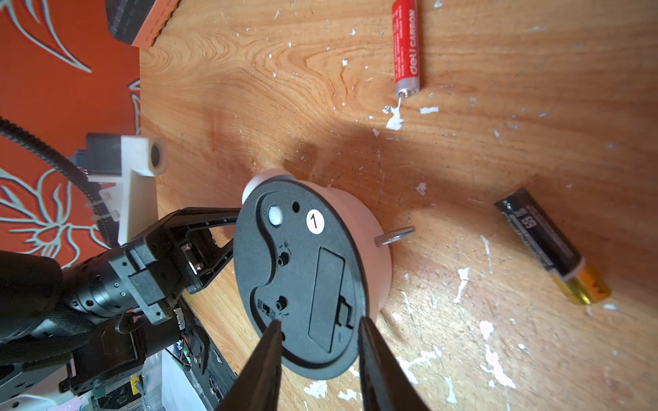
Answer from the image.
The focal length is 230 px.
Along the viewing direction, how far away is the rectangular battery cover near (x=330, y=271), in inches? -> ~5.0in
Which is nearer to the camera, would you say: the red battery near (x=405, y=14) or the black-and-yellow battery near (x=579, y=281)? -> The black-and-yellow battery
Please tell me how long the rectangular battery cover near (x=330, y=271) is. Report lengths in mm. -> ~54mm
